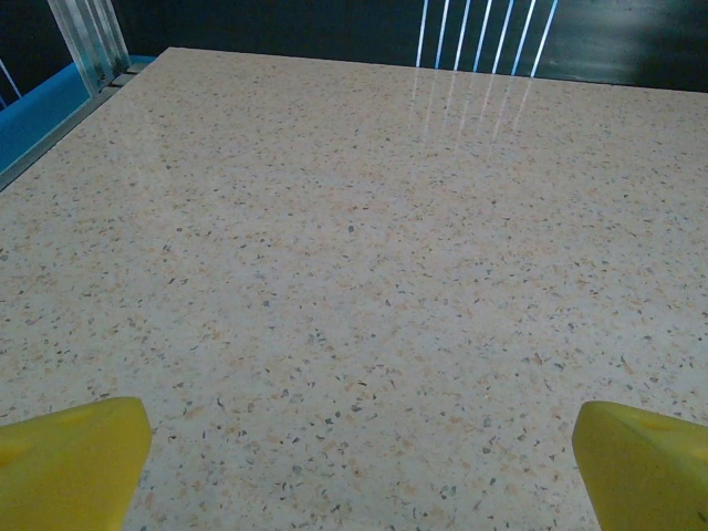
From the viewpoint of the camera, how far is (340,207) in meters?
0.267

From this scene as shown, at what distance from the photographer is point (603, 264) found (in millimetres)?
240

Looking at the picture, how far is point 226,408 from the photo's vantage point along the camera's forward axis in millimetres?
176

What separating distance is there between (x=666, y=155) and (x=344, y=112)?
0.821 feet

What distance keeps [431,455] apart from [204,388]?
97 mm

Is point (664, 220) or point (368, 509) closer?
point (368, 509)

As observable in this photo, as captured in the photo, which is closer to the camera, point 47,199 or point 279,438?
point 279,438

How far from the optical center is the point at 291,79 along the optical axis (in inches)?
15.56

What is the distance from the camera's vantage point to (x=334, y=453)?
16.5 centimetres

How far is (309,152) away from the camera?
311mm

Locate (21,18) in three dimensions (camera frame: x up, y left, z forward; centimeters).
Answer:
(21.1, 28.5, 36.6)

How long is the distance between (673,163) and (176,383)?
0.362m

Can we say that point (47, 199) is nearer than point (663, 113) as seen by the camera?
Yes

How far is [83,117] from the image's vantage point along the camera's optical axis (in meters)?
0.359

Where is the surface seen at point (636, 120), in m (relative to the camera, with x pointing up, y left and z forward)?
(0.122, -0.239, 0.360)

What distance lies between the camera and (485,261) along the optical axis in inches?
9.41

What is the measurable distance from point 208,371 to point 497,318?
0.138m
